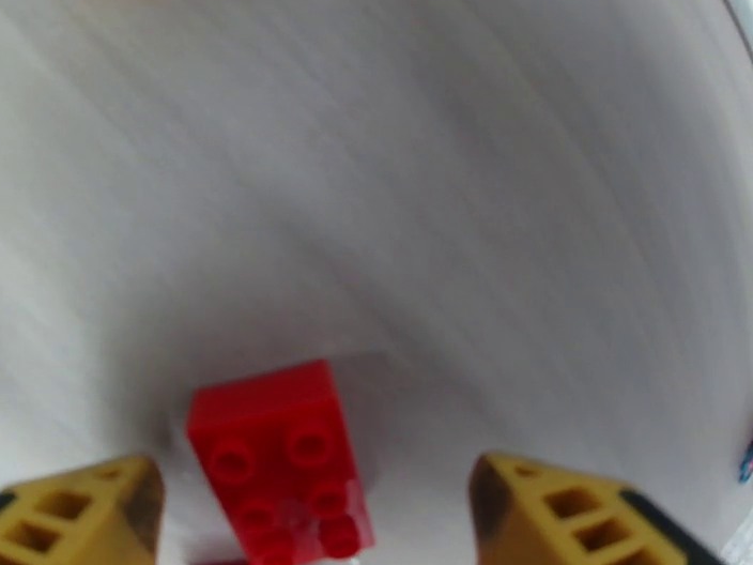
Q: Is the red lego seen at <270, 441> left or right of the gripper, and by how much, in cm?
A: Left by 1.2 centimeters.
